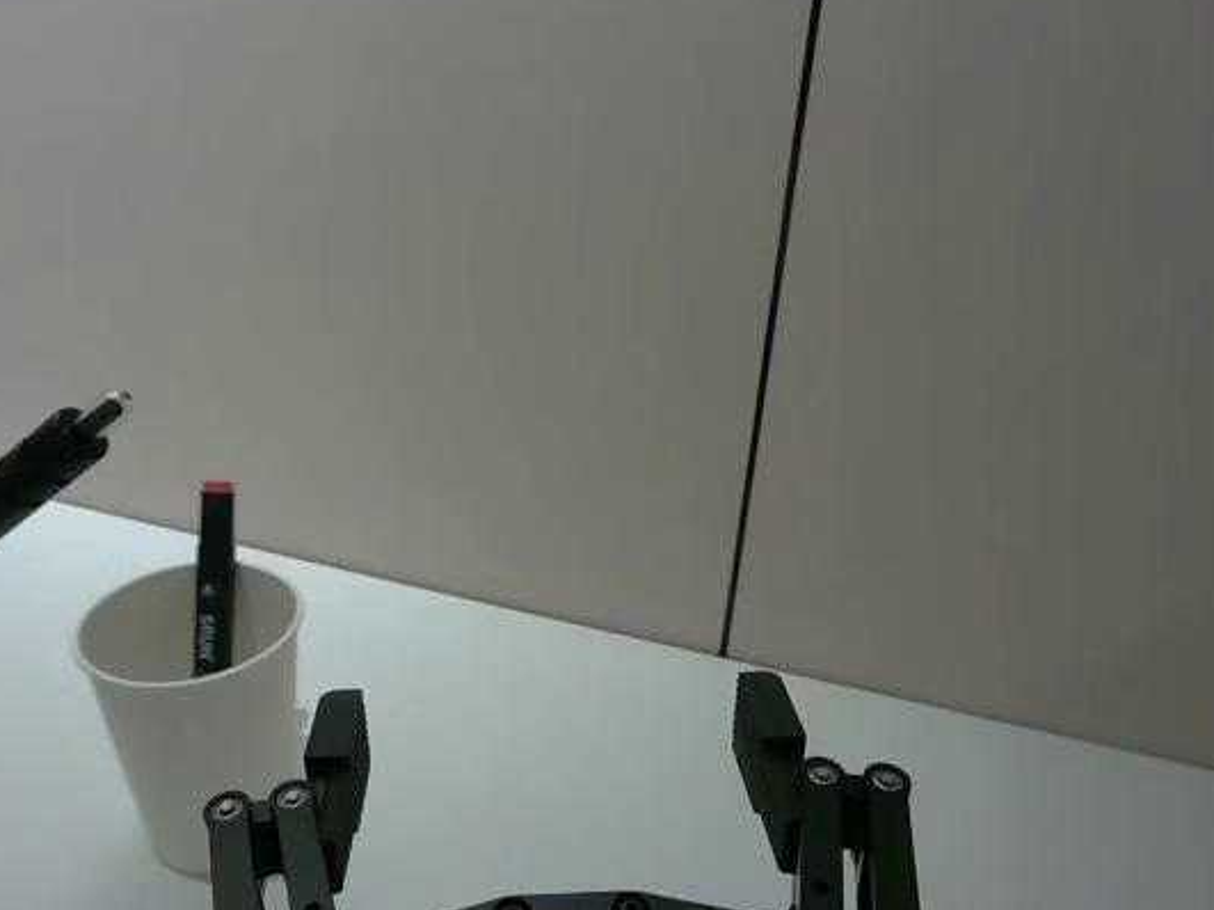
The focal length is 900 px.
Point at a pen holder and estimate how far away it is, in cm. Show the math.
Location: (193, 739)
Edge pixels: (117, 749), (293, 679)
Size in pixels = √((293 - 117)² + (749 - 679)²) = 189 px
True size ≈ 7.7 cm
Distance = focal length · true size / size in pixels = 900 · 7.7 / 189 = 36.7 cm
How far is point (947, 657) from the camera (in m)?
0.50
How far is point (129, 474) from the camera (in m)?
0.65
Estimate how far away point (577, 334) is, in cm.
48.2
